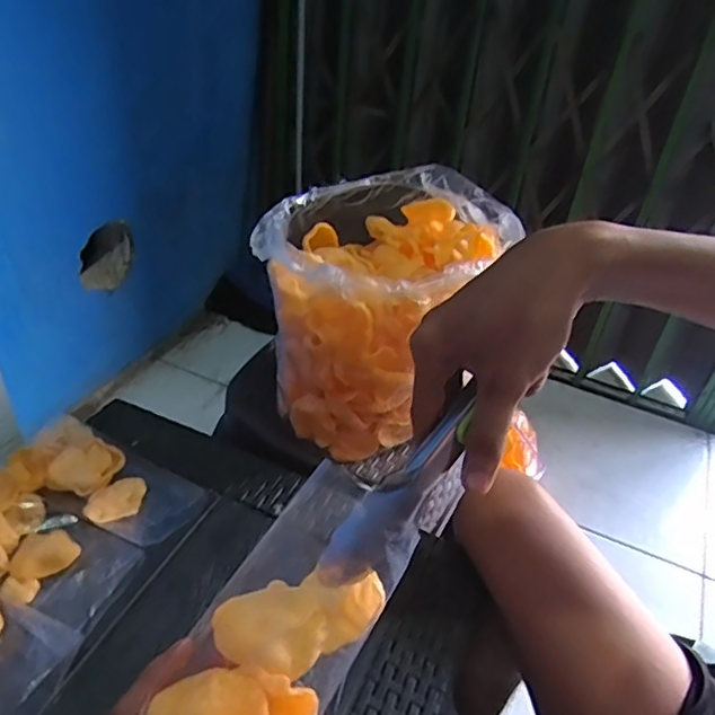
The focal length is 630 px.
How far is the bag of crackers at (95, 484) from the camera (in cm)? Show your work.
Opposite edges: (10, 455), (163, 539)
Physical size ≈ 16.2 cm
Size in pixels = √((163 − 10)² + (539 − 455)²) = 175 px
Depth = focal length × physical size / size in pixels = 630 × 16.2 / 175 = 58.3 cm
